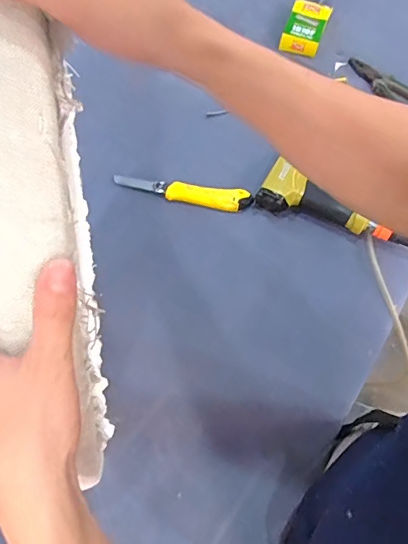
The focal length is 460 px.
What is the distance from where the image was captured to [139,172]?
2.523 feet

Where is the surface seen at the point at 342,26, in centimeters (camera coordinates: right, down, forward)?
(28.7, -50.6, 93.9)

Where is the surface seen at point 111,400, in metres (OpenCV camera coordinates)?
(-0.121, 0.167, 0.594)

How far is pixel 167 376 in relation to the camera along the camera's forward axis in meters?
0.606

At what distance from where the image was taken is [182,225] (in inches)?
27.62

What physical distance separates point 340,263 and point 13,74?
544 mm

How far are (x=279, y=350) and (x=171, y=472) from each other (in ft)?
0.699

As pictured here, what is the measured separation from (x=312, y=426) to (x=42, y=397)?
1.448 feet

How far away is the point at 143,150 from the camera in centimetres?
75.3

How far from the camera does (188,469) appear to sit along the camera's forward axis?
573 millimetres

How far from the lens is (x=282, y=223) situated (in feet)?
2.317

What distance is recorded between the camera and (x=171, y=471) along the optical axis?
57.2 centimetres

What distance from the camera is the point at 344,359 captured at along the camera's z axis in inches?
25.13

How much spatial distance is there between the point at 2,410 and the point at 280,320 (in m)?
0.465

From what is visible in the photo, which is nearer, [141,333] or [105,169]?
[141,333]

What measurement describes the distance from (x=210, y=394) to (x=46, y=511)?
0.387 m

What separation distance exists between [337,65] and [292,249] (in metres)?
0.446

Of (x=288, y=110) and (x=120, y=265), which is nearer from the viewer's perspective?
(x=288, y=110)

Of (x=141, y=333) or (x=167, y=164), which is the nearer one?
(x=141, y=333)

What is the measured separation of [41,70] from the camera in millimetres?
253

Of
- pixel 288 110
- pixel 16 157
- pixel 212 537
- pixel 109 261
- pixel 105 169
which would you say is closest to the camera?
pixel 16 157

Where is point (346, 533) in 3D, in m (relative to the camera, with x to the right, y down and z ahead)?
(0.107, 0.195, 0.341)

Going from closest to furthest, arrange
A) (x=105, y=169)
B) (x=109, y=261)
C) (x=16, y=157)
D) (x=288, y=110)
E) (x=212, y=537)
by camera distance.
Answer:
(x=16, y=157) → (x=288, y=110) → (x=212, y=537) → (x=109, y=261) → (x=105, y=169)
